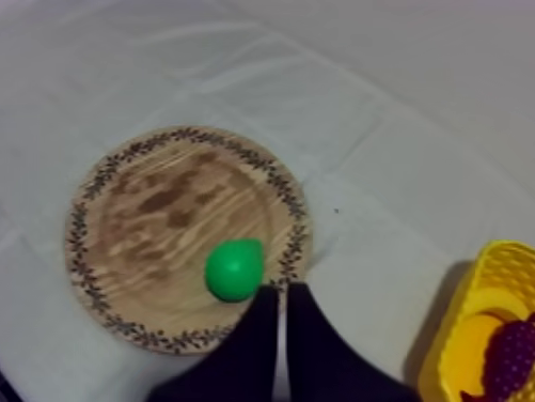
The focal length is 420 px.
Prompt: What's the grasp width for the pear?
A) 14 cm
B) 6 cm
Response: B

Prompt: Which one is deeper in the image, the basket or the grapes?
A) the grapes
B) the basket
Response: A

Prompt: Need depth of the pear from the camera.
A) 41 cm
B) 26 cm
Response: A

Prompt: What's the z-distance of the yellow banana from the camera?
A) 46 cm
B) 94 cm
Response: A

